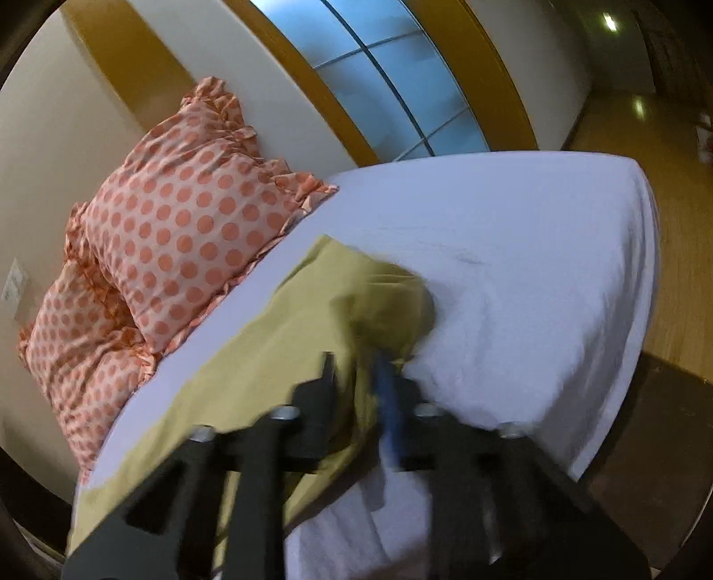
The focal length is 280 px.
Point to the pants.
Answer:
(312, 321)

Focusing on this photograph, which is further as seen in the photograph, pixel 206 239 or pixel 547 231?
pixel 206 239

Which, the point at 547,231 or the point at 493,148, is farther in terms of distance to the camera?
the point at 493,148

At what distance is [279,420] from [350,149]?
71.3 cm

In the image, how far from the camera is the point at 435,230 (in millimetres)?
190

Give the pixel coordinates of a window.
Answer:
(401, 98)

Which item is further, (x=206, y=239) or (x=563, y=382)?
(x=206, y=239)

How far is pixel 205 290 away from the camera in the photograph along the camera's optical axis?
38.8cm

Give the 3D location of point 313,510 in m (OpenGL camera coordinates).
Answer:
(-0.019, -0.096, -0.092)

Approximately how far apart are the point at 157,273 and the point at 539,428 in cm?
47.7

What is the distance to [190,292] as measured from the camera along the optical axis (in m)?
0.376

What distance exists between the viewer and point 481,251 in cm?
14.7

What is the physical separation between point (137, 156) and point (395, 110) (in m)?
1.029

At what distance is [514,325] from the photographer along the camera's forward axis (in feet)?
0.341

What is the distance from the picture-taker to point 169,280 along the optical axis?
359 mm

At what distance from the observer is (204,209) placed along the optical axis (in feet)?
1.198

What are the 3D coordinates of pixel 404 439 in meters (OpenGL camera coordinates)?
(0.014, -0.042, -0.069)

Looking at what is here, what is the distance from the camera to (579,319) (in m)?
0.085

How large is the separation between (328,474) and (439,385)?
0.061m
